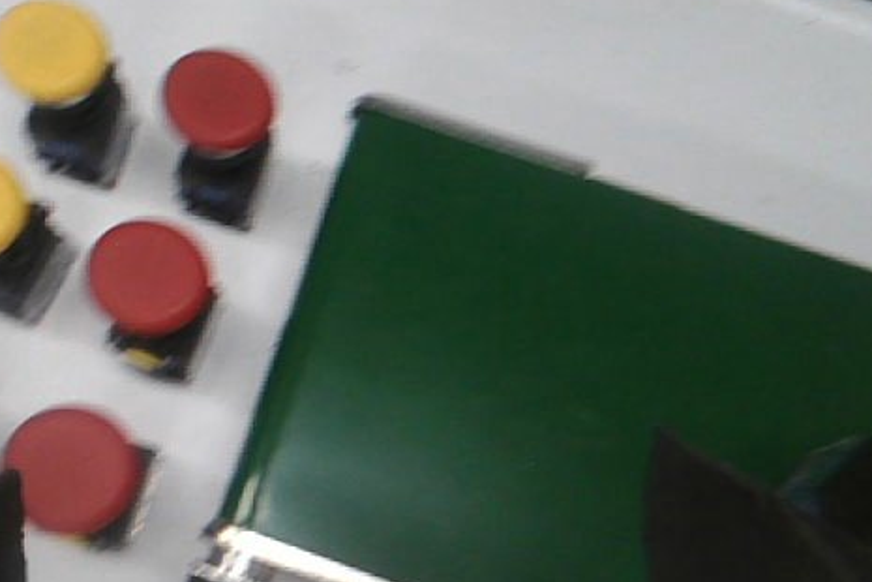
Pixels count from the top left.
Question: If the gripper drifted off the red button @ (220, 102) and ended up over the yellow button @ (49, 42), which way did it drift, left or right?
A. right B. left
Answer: B

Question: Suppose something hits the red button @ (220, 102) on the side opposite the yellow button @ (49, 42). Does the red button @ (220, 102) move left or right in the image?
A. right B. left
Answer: B

